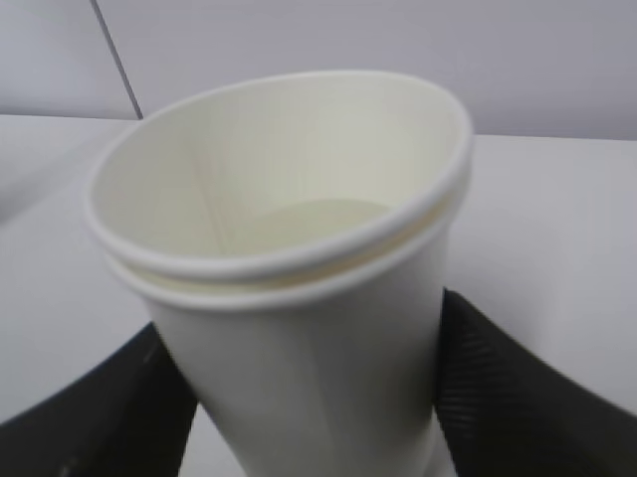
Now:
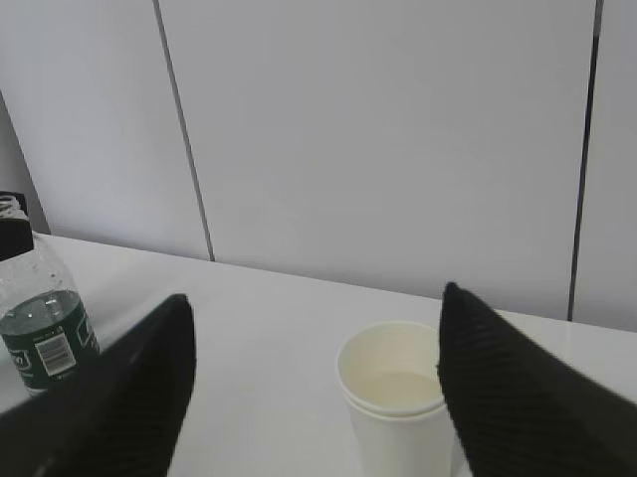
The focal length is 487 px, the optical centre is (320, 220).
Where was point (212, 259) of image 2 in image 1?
[138, 116]
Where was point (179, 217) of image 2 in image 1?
[86, 56]
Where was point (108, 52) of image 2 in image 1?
out of view
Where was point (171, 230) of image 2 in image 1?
[83, 79]
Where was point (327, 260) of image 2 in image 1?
hidden
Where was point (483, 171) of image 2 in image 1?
out of view
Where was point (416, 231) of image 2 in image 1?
[424, 14]
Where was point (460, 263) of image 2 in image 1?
[502, 67]
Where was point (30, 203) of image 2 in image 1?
out of view
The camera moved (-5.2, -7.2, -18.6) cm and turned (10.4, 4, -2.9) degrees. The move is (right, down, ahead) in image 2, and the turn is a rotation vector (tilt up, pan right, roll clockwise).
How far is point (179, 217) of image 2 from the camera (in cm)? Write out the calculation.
In image 1: (86, 56)
Lens distortion: small
With the camera's turn undone = (86, 56) rotated by (-10.4, -4, 2.9) degrees = (61, 134)
Shift in x = 61 - 179 = -118 px
Pixels from centre = 61 - 320 = -259 px
Depth = (focal length * move right - pixels from centre * move ahead) / shift = (487 * (-5.2) - (-259) * (-18.6)) / (-118) = (-2532.4 - 4817.4) / (-118) = -7349.8 / (-118) = 62.3 cm
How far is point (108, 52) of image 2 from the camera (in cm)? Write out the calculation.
In image 1: out of view, so can't triangulate
Depth by eye: about 56.6 cm
